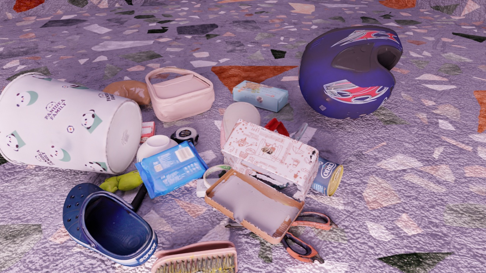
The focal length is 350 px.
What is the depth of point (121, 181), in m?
0.787
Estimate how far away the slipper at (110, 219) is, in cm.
64.8
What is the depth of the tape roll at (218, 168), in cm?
78.7
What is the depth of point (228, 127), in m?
0.905
